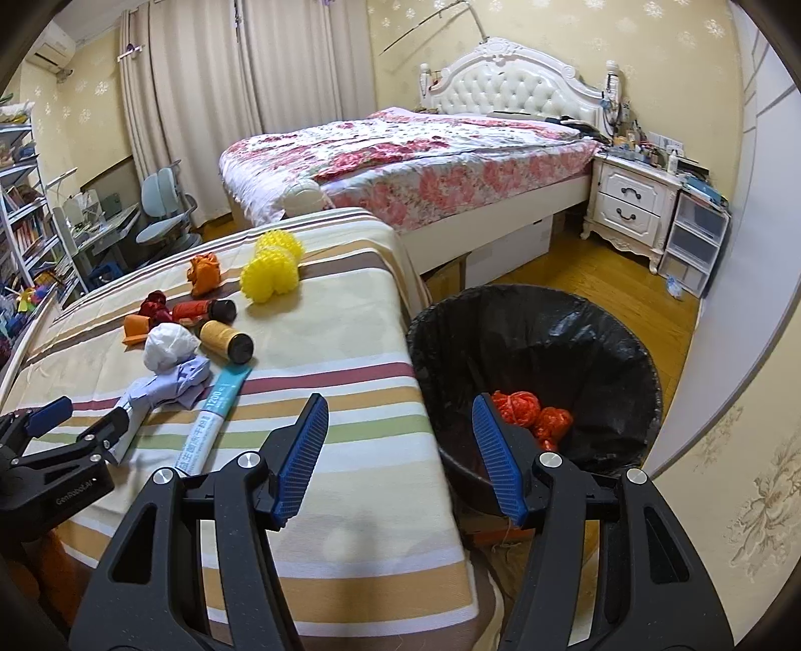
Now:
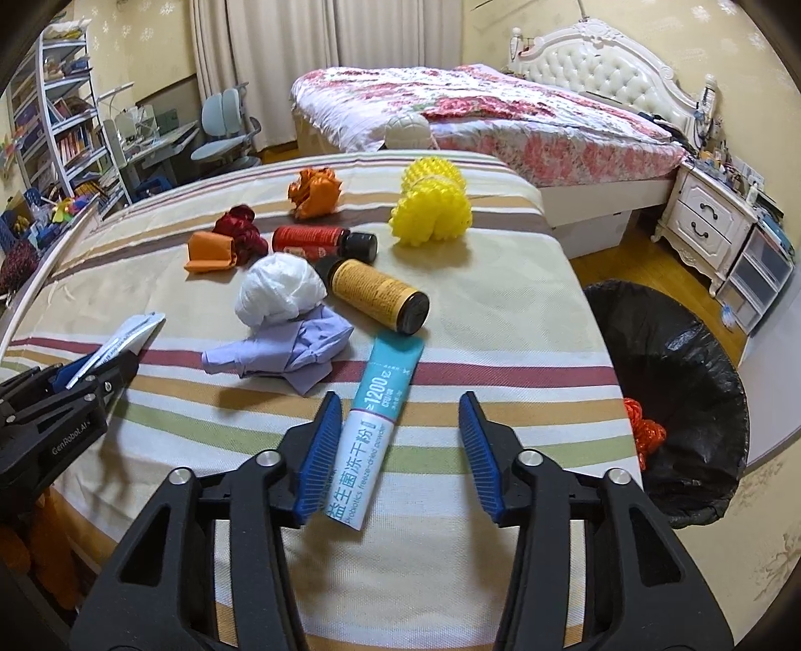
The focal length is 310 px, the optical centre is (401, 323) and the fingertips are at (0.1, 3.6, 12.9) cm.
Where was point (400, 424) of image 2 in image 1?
[229, 419]
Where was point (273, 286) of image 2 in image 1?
[157, 343]
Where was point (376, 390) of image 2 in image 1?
[214, 398]
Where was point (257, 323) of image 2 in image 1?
[155, 368]
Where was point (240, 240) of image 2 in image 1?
[154, 318]
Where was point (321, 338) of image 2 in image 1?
[190, 372]
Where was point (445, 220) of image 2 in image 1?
[277, 279]
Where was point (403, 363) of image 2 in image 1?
[234, 381]
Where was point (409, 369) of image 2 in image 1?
[237, 385]
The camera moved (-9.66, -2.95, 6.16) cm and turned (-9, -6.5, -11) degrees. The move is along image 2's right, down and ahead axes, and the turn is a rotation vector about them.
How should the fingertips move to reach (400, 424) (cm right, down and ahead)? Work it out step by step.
In image 1: (229, 419)
Lens distortion: too large to triangulate
Estimated depth ≈ 12.7 cm
Right of the camera ≈ 0.0 cm
Down from the camera ≈ 4.3 cm
From the fingertips = (right, down, depth) - fingertips = (0.0, 4.3, 12.7) - (0.1, 3.6, 12.9) = (-0.1, 0.7, -0.2) cm
If I closed now, would that point be between the fingertips? yes
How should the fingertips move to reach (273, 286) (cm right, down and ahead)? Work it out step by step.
In image 1: (157, 343)
Lens distortion: too large to triangulate
Estimated depth ≈ 12.6 cm
Right of the camera ≈ -5.6 cm
Down from the camera ≈ -1.6 cm
From the fingertips = (right, down, depth) - fingertips = (-5.6, -1.6, 12.6) - (0.1, 3.6, 12.9) = (-5.7, -5.2, -0.3) cm
If I closed now, would that point be between the fingertips? no
